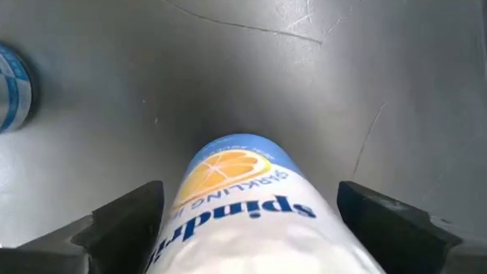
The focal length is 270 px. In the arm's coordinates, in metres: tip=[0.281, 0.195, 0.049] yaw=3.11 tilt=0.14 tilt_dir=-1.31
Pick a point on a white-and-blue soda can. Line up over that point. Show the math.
White-and-blue soda can: pixel (238, 203)
Where the gripper would land: (244, 157)
Gap right in the picture ≈ -0.005 m
Gap up in the picture ≈ 0.012 m, ignoring height (the point only appears below the landing spot because of the viewpoint)
Picture right, in the arm's axes = (cos(yaw), sin(yaw)) = (cos(3.11), sin(3.11)) = (-1.000, 0.032)
Picture up, in the arm's axes = (-sin(yaw), cos(yaw)) = (-0.032, -1.000)
Move = gap right × picture right + gap up × picture up = -0.005 × (-1.000, 0.032) + 0.012 × (-0.032, -1.000) = (0.005, -0.012) m
New position = tip + move = (0.281, 0.195) + (0.005, -0.012) = (0.286, 0.183) m
Distance to move = √(0.005² + (-0.012)²) = 0.013 m
Lined up before moving (within 0.02 m)? 0.013 < 0.02, so yes
